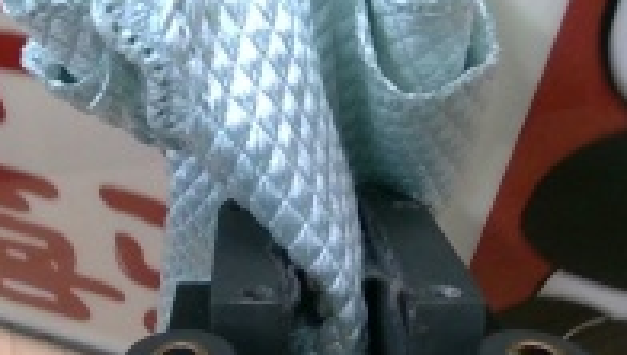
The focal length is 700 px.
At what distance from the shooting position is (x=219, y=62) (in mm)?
79

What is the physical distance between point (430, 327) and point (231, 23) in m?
0.040

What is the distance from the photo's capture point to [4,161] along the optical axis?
13.7 cm

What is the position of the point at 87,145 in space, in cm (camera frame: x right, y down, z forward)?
(-4.1, -0.6, 12.5)

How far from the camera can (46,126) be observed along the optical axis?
0.126 m

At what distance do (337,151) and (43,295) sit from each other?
0.375 feet

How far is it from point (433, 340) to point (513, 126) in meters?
0.030

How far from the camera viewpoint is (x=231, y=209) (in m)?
0.091

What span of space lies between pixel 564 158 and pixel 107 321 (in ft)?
0.377

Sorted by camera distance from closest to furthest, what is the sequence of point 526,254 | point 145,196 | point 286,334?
point 286,334, point 526,254, point 145,196

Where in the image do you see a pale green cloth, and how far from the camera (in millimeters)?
(273, 68), 80 millimeters

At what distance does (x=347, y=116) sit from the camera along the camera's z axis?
89 millimetres

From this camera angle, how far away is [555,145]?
0.092m

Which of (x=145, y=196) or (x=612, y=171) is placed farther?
(x=145, y=196)

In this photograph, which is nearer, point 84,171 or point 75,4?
point 75,4

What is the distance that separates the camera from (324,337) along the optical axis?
0.083 metres

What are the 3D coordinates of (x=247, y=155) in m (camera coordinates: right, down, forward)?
(-0.008, -0.003, 0.081)

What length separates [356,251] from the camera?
0.276 feet
